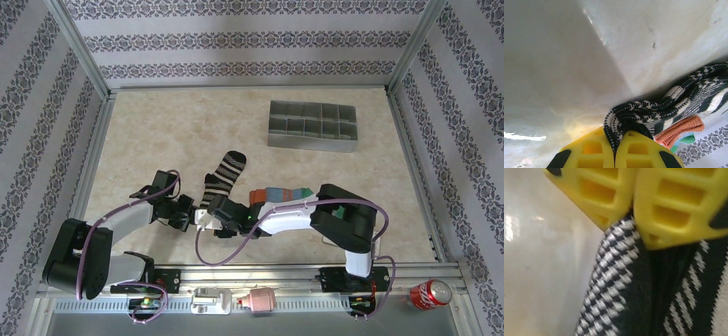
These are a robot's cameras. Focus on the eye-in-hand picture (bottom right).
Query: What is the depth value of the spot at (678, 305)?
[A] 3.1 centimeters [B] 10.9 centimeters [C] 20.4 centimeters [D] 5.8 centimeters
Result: B
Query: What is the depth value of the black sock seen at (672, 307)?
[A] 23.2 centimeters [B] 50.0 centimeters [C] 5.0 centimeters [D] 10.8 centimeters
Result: D
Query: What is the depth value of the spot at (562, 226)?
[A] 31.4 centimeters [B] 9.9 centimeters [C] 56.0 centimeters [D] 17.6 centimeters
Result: B
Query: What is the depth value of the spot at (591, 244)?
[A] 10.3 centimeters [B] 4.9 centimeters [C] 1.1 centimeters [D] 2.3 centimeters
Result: A
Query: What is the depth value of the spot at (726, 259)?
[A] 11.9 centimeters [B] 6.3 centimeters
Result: A
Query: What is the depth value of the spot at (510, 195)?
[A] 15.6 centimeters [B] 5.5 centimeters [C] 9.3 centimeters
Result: C
